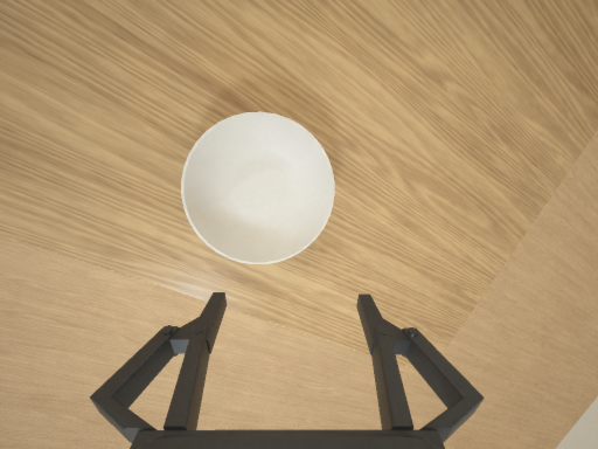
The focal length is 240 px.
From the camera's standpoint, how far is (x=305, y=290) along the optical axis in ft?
1.326

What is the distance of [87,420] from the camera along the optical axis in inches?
52.18

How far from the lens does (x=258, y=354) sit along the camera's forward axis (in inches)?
58.34

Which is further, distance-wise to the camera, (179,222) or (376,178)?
(376,178)

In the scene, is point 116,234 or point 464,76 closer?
point 116,234

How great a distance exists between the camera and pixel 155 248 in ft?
1.081

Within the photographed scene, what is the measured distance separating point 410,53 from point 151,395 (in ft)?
6.166

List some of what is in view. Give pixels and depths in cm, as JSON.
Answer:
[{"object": "bowl", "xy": [257, 187], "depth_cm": 33.7}]

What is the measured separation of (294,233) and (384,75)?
255 mm

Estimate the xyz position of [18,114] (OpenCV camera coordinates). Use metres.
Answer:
(-0.300, -0.118, 0.260)

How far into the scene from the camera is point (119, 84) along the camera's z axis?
27.4 cm

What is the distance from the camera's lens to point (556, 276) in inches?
77.89

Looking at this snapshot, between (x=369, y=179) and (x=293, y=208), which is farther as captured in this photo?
(x=369, y=179)

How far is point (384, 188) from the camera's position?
0.389 meters

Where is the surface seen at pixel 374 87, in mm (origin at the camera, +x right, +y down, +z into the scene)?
(106, -193, 343)

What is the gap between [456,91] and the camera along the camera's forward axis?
1.229 feet

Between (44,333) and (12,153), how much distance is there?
54.89 inches

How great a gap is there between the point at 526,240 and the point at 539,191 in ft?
5.847
